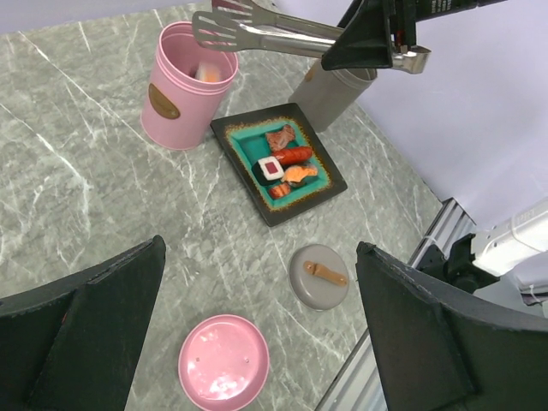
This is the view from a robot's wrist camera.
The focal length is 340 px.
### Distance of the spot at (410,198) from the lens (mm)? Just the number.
776

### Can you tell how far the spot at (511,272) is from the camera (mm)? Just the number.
832

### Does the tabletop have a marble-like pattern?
Yes, it does.

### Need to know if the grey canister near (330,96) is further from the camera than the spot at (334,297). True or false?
true

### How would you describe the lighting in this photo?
The scene is evenly and brightly lit, with some glare on the pink plate.

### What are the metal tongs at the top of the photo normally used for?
Tongs are normally used for gripping and lifting food or other items.

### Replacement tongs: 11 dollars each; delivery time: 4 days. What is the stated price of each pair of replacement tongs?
The stated price is 11 dollars each.

